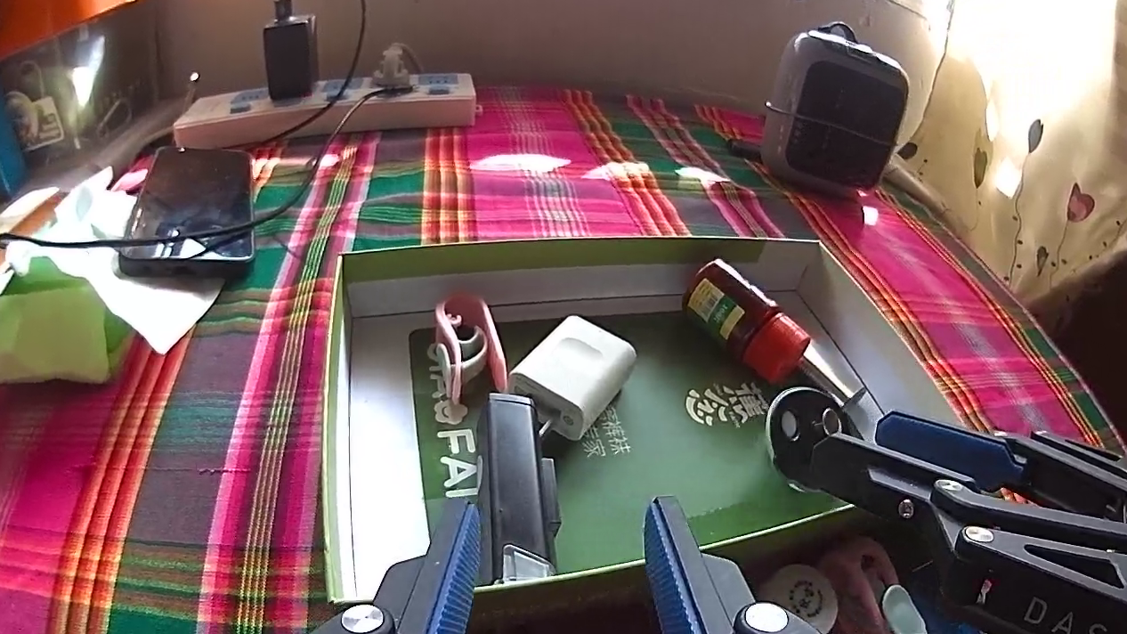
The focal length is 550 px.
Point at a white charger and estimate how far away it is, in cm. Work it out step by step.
Position in the image: (575, 375)
Edge pixels: (540, 341), (606, 408)
Apparent size = √((606 - 540)² + (408 - 341)²) = 94 px
Actual size ≈ 3.5 cm
Depth = focal length · actual size / apparent size = 550 · 3.5 / 94 = 20.5 cm
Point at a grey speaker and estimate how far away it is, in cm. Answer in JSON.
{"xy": [836, 123], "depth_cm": 36.6}
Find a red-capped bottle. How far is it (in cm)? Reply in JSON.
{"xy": [742, 317], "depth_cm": 22.6}
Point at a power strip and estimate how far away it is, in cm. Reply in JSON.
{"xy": [328, 109], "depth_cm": 36.3}
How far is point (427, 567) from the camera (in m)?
0.09
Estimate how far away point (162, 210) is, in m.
0.24
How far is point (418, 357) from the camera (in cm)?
22.0
